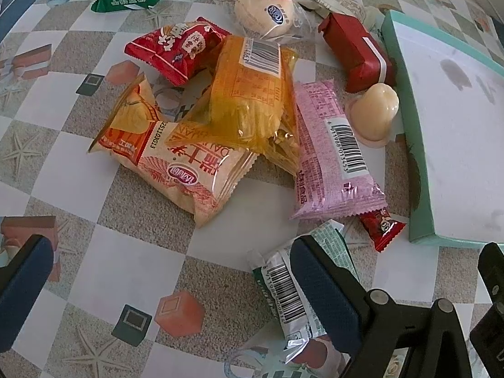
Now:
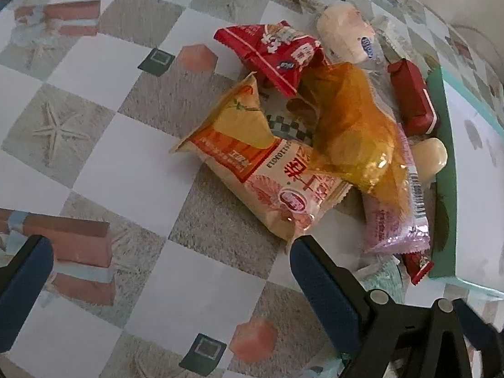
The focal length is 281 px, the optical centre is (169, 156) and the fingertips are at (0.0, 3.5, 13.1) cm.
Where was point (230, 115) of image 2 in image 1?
[120, 112]
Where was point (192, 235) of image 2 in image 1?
[115, 218]
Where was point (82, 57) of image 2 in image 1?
[37, 93]
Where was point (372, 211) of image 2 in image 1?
[295, 175]
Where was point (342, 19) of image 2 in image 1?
out of view
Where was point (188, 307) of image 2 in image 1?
[118, 282]
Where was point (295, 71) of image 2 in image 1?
[185, 60]
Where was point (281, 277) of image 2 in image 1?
[203, 252]
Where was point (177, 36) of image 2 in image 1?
[107, 59]
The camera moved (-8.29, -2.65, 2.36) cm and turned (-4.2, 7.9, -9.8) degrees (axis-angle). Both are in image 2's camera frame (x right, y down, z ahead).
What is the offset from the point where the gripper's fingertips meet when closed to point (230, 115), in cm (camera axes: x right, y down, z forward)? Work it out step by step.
Match in image 1: (120, 112)
Lens distortion: small
Without the rotation = (120, 112) rotated by (4.2, -7.9, 9.8) degrees = (88, 77)
Parallax in x = 88 - 230 = -142 px
Pixels from centre = 88 - 169 = -81 px
Depth = (focal length * move right - pixels from centre * move ahead) / parallax = (281 * (-8.29) - (-81) * 2.36) / (-142) = (-2329.49 - (-191.16)) / (-142) = -2138.33 / (-142) = 15.1 cm
Right of the camera ≈ 3.4 cm
Down from the camera ≈ -2.3 cm
From the fingertips = (right, down, depth) - fingertips = (3.4, -2.3, 15.1) - (0.0, 3.5, 13.1) = (3.4, -5.8, 2.0) cm
Is that point where the fingertips would close? no
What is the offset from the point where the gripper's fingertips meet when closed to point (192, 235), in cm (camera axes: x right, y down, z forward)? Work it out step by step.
Match in image 1: (115, 218)
Lens distortion: small
Without the rotation = (115, 218) rotated by (4.2, -7.9, 9.8) degrees = (66, 185)
Parallax in x = 66 - 192 = -126 px
Pixels from centre = 66 - 169 = -103 px
Depth = (focal length * move right - pixels from centre * move ahead) / parallax = (281 * (-8.29) - (-103) * 2.36) / (-126) = (-2329.49 - (-243.08)) / (-126) = -2086.41 / (-126) = 16.6 cm
Right of the camera = (x - centre x) * depth / focal length = (192 - 169) * 16.6 / 281 = 1.4 cm
Down from the camera = (y - centre y) * depth / focal length = (235 - 156) * 16.6 / 281 = 4.7 cm
From the fingertips = (right, down, depth) - fingertips = (1.4, 4.7, 16.6) - (0.0, 3.5, 13.1) = (1.4, 1.2, 3.5) cm
Is that point where the fingertips would close? no
